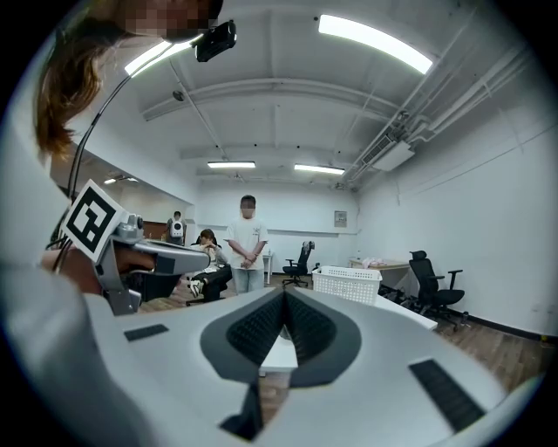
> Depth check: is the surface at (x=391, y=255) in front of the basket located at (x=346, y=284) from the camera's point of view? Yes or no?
no
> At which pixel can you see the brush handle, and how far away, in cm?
This photo doesn't show any brush handle.
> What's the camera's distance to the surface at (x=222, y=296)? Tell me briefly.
Close to 217 centimeters.
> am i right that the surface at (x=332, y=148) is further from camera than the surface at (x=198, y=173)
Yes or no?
no
